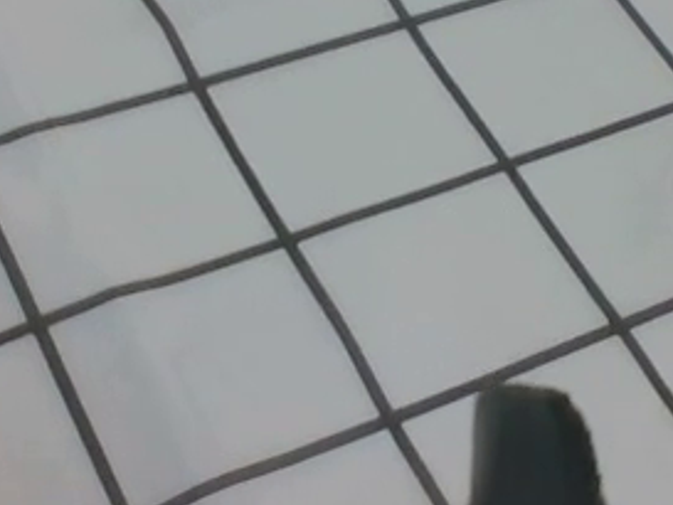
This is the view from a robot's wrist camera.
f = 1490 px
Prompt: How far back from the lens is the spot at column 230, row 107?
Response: 11.3 inches from the camera.

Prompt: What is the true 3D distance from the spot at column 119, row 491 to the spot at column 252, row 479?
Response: About 0.8 inches.

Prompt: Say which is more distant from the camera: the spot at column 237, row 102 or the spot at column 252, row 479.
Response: Looks like the spot at column 237, row 102.

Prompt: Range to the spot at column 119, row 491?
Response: It's roughly 9.5 inches from the lens.

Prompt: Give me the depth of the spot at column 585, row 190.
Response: Maybe 11.3 inches.

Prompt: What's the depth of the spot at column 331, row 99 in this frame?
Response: Close to 11.5 inches.

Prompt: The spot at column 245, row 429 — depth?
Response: I'd estimate 9.9 inches.

